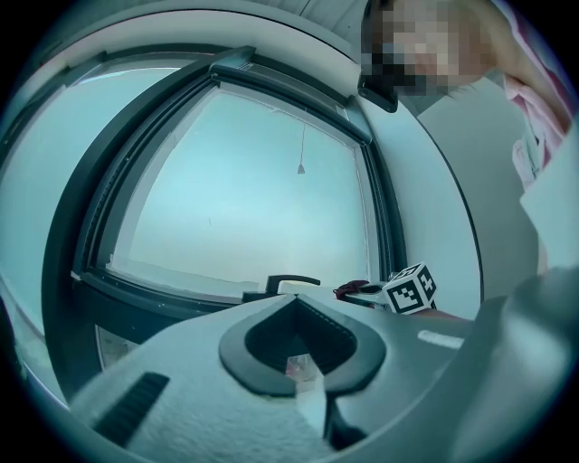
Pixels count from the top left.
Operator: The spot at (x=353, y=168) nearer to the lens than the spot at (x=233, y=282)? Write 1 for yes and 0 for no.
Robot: 0
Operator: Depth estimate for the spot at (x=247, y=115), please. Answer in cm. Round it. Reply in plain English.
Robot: 42 cm or so.
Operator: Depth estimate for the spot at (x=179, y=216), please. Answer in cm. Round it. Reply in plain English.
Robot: That's 26 cm.
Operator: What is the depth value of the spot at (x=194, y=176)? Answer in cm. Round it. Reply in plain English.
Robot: Around 30 cm.
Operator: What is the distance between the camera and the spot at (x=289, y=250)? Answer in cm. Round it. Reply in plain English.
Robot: The spot at (x=289, y=250) sits about 35 cm away.
